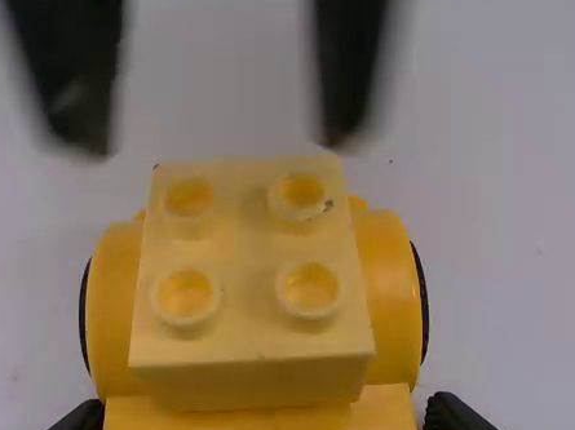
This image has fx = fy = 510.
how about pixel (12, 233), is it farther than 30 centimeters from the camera No
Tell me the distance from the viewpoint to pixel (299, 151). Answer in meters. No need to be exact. 0.14 meters
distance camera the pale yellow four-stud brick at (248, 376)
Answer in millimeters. 67 millimeters
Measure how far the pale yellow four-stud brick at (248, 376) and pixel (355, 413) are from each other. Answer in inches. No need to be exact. 1 inch
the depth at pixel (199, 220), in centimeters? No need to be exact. 7 centimeters
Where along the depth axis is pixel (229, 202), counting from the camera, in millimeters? 73 millimeters
